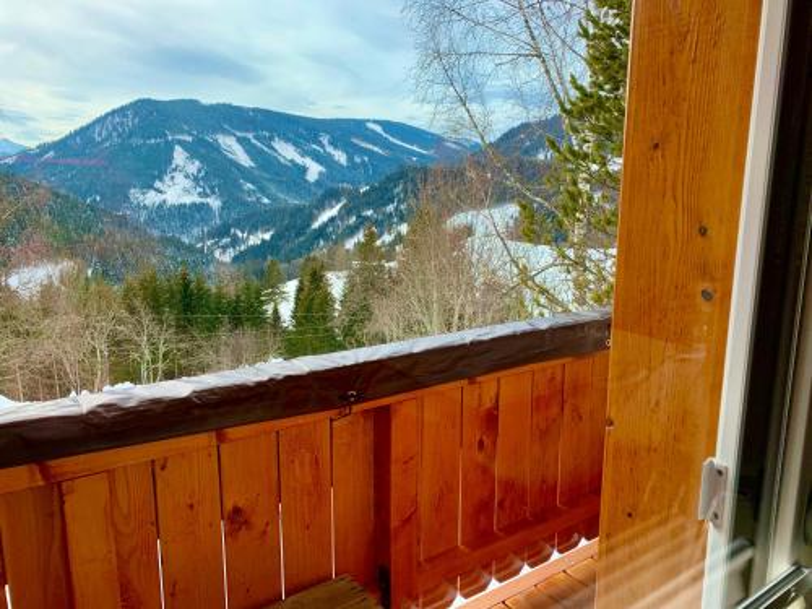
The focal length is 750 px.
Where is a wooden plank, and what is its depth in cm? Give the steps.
Pixel: (478, 478)
Edge pixels: (475, 593), (481, 382)
Span in pixels = √((481 − 475)² + (593 − 382)²) = 211 px
True span ≈ 82.0 cm
Distance from the camera = focal length × true span ÷ span in pixels = 750 × 82.0 ÷ 211 = 291.5 cm
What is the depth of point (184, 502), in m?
2.516
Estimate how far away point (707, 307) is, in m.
1.939
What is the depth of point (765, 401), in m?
1.863
